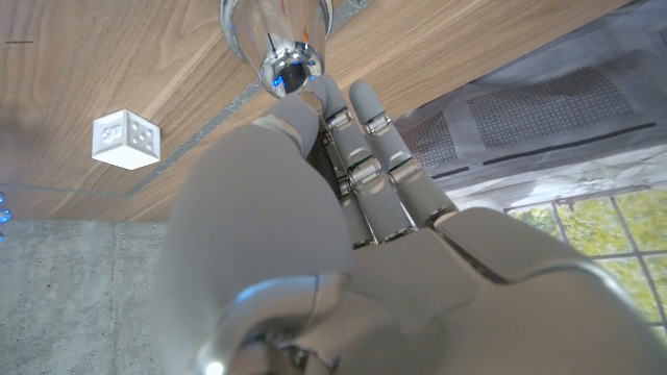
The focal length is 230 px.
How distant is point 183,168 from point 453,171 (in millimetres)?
522

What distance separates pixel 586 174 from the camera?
29.7cm

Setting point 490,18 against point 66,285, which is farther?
point 66,285

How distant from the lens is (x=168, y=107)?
1.068ft

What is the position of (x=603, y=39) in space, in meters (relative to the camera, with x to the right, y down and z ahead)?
(0.408, -0.210, 0.343)

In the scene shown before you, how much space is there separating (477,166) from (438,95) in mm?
155

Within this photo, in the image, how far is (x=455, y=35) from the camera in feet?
1.034

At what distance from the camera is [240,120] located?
381 millimetres

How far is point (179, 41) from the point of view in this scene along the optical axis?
24.3cm

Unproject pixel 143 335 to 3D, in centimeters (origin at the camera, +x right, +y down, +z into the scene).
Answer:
(-56.6, 40.1, 70.9)

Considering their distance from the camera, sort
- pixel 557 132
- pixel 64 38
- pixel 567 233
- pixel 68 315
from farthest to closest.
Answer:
pixel 68 315 → pixel 557 132 → pixel 567 233 → pixel 64 38

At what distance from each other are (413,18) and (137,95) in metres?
0.354

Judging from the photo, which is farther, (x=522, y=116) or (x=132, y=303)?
(x=132, y=303)

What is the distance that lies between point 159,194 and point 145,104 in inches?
14.08

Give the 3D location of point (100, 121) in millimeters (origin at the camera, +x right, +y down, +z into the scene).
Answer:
(-310, -90, 315)

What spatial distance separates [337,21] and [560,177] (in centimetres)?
34.0

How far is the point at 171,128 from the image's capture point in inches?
14.44

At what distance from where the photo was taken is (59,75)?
0.825 feet

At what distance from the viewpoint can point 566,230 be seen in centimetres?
29.8

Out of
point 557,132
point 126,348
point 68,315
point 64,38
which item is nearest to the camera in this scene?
point 64,38

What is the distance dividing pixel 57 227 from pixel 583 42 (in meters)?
1.188

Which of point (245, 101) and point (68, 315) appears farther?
point (68, 315)

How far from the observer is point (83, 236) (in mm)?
664
